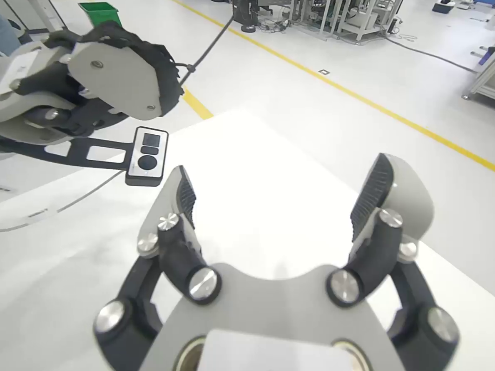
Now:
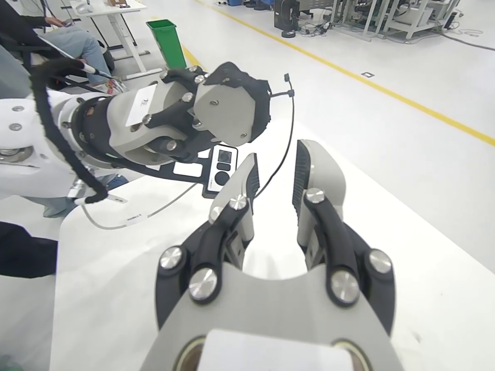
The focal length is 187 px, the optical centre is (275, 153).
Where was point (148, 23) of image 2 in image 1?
[80, 5]
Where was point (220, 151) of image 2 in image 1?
[146, 134]
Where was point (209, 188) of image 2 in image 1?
[131, 173]
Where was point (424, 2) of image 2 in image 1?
[370, 7]
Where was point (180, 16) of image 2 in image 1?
[123, 0]
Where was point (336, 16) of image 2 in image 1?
[294, 14]
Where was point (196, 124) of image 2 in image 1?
[82, 90]
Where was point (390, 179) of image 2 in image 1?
[345, 168]
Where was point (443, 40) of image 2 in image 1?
[387, 43]
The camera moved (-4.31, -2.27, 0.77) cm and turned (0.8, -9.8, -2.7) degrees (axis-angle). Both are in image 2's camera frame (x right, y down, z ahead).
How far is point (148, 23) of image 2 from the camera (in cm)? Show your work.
Same point in image 1: (80, 5)
Lens distortion: small
With the camera's turn undone = (80, 5) rotated by (-0.8, 9.8, 2.7) degrees = (144, 22)
Shift in x = 144 - 148 = -4 px, too small to triangulate
Depth by eye ≈ 205.2 cm
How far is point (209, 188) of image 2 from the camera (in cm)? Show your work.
Same point in image 1: (131, 173)
Lens distortion: small
With the camera's turn undone = (131, 173) rotated by (-0.8, 9.8, 2.7) degrees = (176, 168)
Shift in x = 176 - 209 = -33 px
Pixels from centre = 176 - 275 = -99 px
Depth = (focal length * move right - pixels from centre * move ahead) / shift = (187 * (-4.31) - (-99) * 0.77) / (-33) = (-805.97 - (-76.23)) / (-33) = -729.74 / (-33) = 22.1 cm
